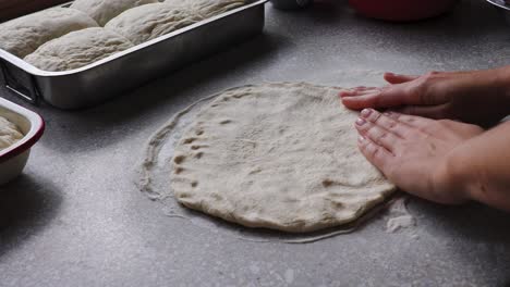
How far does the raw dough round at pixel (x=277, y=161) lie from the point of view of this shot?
Estimated at 100.6 centimeters.
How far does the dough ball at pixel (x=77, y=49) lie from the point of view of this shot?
Estimated at 112.8 centimeters.
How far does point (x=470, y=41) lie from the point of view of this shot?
Estimated at 130.5 centimeters.
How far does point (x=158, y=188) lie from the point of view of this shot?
Estimated at 97.9 centimeters.
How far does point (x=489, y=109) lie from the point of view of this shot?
Estimated at 101.5 centimeters.
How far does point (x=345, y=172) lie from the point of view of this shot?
Estimated at 98.2 centimeters.
